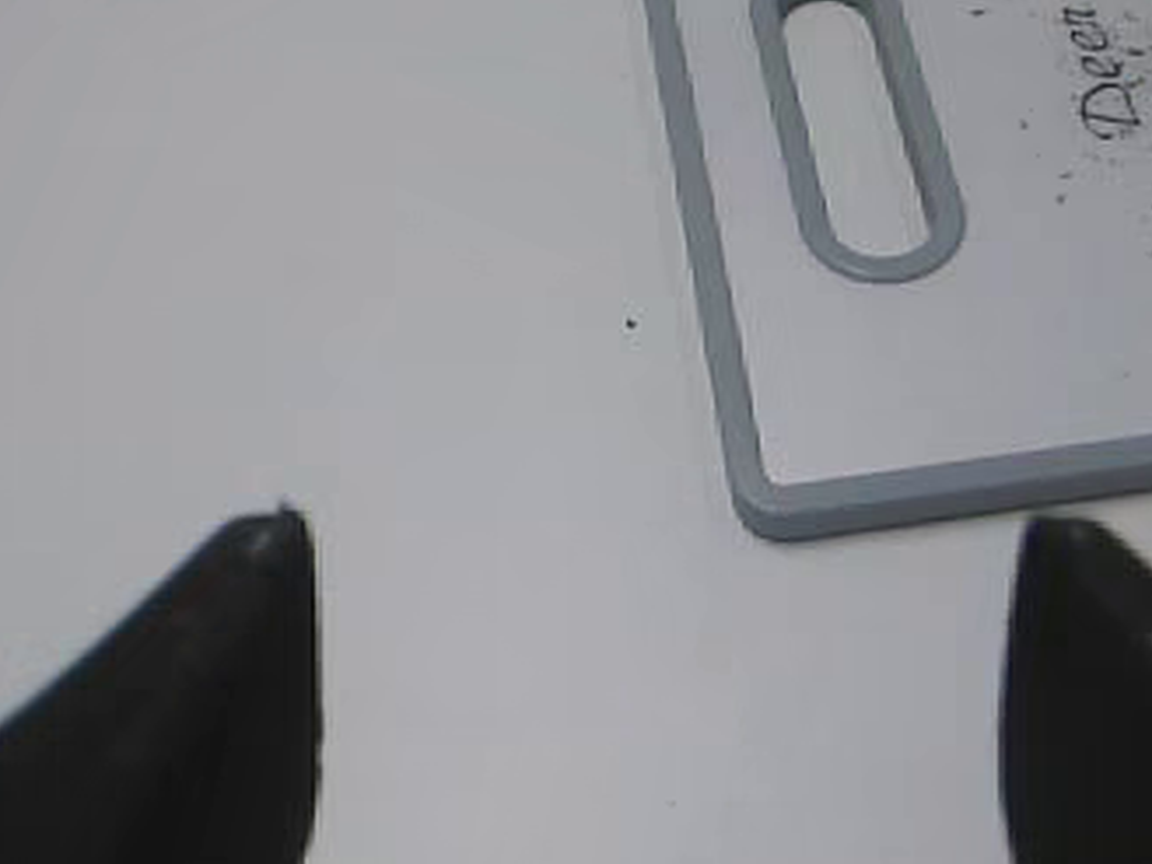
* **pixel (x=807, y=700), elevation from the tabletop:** 0.000 metres
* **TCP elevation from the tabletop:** 0.226 metres
